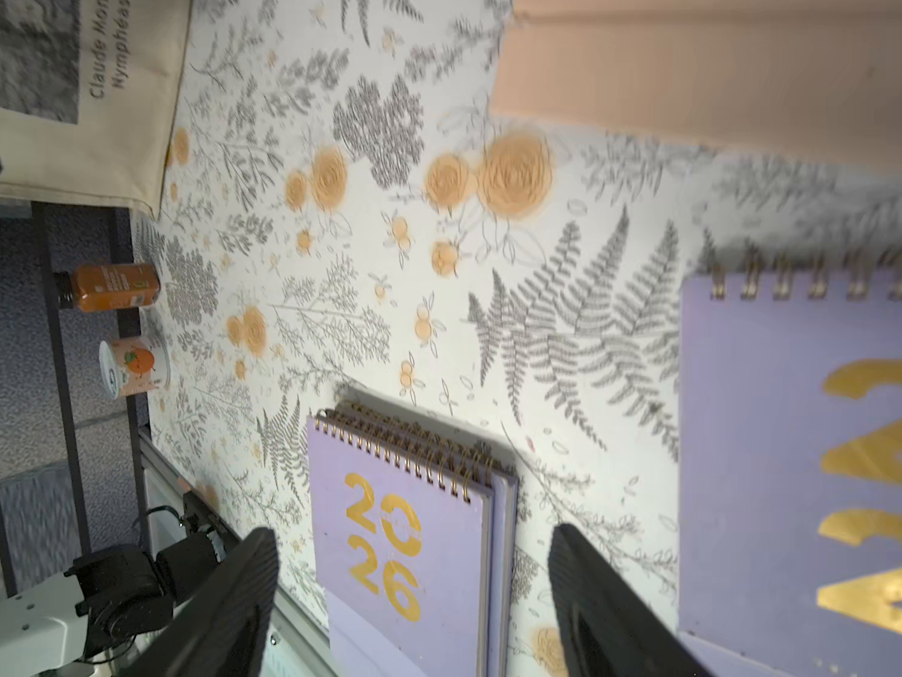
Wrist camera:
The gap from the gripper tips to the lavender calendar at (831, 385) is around 14.1 centimeters.
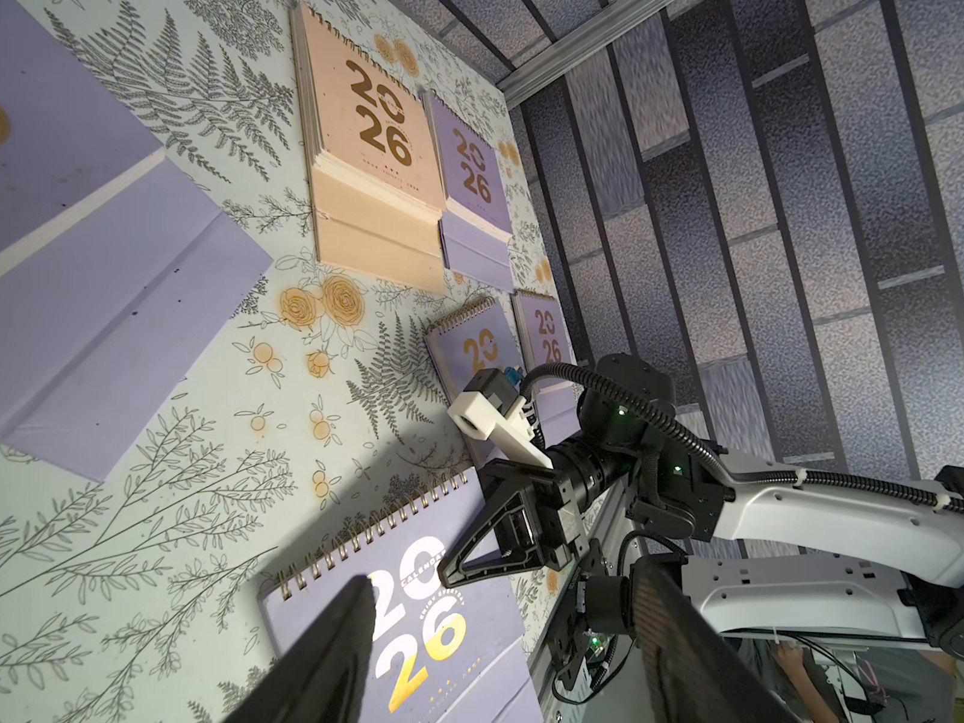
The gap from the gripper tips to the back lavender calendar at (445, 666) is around 26.9 centimeters.
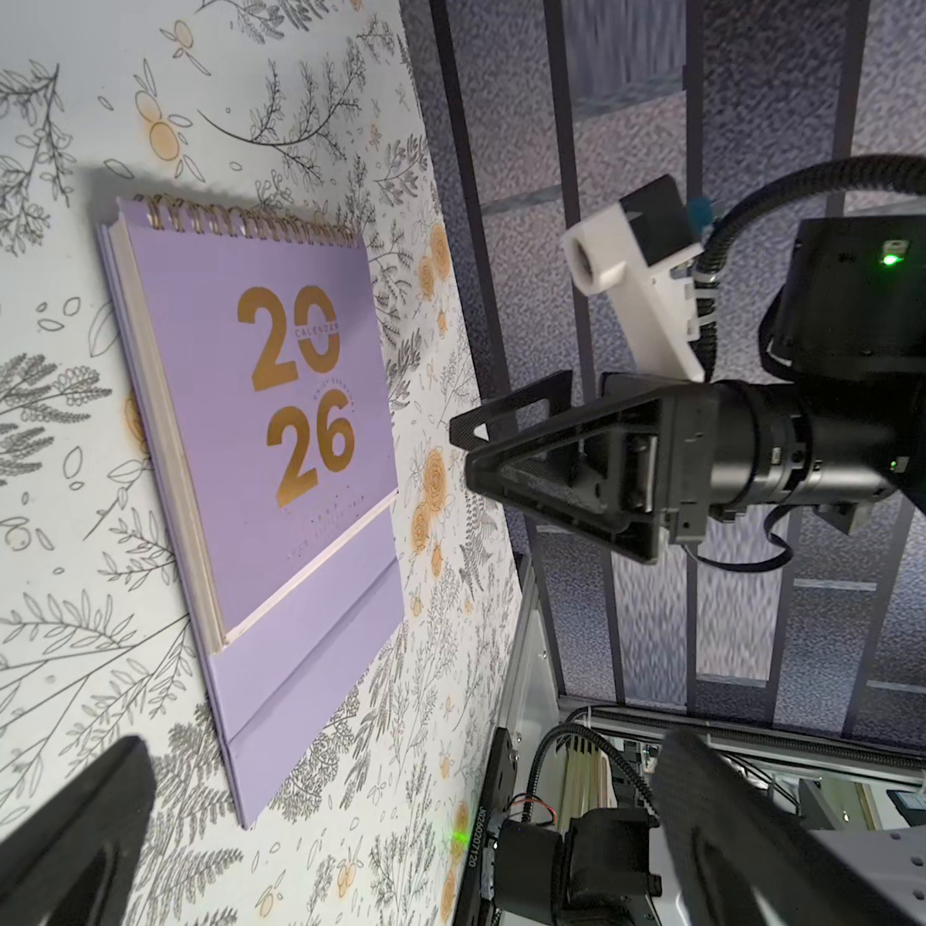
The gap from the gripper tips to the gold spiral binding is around 17.8 centimeters.
